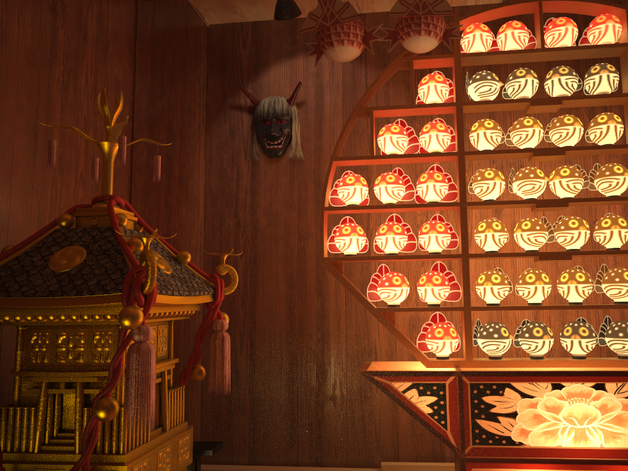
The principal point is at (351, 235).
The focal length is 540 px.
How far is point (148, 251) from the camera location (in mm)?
1219

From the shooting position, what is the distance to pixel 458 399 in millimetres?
2091

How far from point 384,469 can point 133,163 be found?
1.88 m

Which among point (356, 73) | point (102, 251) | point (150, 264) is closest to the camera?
point (150, 264)

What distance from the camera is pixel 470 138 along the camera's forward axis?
93.5 inches

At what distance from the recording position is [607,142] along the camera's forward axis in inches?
90.1

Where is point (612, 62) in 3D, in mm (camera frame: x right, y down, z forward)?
(1403, -930, 2921)

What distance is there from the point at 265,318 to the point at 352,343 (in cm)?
50

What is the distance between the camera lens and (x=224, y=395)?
1.67m

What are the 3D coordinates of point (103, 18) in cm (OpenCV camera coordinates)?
(-97, -85, 211)

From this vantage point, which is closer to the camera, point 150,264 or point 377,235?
point 150,264

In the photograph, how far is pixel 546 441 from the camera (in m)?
2.04

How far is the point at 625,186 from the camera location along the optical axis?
2.24 m

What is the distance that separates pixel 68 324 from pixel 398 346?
185 centimetres

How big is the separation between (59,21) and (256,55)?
143 centimetres

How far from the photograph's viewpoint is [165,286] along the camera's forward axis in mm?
1384

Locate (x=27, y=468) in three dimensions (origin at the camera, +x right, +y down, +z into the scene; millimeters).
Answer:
(-767, 550, 1281)

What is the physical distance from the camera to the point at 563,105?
7.77 ft

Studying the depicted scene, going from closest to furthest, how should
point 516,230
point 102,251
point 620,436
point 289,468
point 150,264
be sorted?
1. point 150,264
2. point 102,251
3. point 620,436
4. point 516,230
5. point 289,468

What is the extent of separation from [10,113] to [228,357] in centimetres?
97

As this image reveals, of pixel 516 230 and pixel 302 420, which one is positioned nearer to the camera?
pixel 516 230

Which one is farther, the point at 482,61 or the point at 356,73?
the point at 356,73

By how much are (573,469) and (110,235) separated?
180 cm
